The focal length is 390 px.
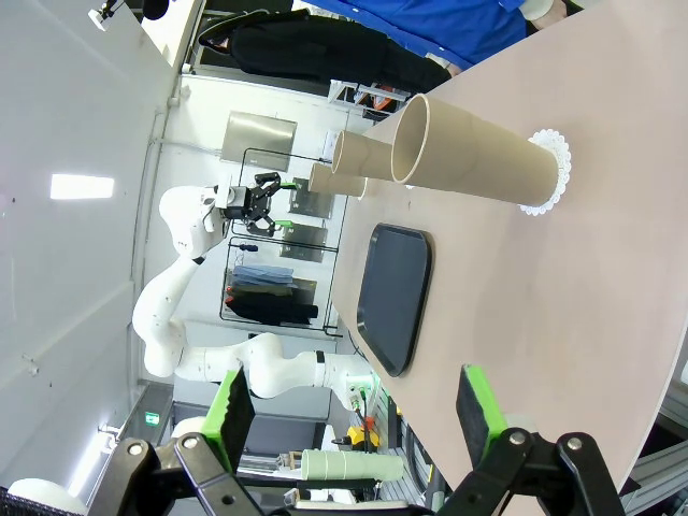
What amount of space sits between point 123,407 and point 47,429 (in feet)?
7.094

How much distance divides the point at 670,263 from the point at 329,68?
249.6cm

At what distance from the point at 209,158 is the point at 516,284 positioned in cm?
488.2

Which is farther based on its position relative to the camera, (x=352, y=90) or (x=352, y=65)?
(x=352, y=90)

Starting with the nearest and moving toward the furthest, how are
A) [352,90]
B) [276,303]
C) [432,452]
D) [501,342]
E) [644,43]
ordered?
1. [644,43]
2. [501,342]
3. [432,452]
4. [352,90]
5. [276,303]

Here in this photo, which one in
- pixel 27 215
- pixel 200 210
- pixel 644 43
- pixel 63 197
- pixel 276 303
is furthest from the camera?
pixel 276 303

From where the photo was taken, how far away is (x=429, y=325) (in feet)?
1.975

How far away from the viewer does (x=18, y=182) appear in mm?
1674

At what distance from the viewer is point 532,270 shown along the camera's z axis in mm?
382

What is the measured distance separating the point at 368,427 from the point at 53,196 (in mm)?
2570

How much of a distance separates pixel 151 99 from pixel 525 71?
459.1cm

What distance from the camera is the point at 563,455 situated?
0.087 meters

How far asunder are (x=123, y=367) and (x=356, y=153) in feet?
15.245

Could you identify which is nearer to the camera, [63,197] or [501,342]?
[501,342]

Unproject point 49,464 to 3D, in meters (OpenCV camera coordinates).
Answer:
(-2.299, 1.514, 2.061)

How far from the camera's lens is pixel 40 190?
1.960 m

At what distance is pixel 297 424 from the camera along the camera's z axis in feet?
16.037

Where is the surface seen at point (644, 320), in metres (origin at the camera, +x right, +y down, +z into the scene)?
(0.224, 0.041, 0.236)

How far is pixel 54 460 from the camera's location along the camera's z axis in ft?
7.047

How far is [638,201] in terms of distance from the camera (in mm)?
253

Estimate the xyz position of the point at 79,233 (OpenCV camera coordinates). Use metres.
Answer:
(-2.249, -0.276, 2.685)

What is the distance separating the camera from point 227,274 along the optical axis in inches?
181.34
